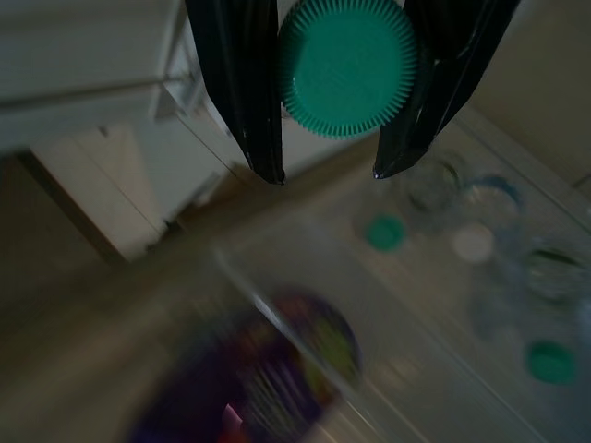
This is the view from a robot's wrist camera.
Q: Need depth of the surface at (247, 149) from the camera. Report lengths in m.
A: About 0.090 meters.
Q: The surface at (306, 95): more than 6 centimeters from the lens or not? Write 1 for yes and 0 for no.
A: 1
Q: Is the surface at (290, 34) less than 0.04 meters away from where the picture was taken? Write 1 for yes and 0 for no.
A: 0
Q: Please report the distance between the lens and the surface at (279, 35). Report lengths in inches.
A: It's roughly 2.8 inches from the lens.
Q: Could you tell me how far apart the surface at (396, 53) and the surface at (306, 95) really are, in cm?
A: 1.9 centimeters or so.
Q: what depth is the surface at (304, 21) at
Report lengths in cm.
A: Looks like 6.9 centimeters.
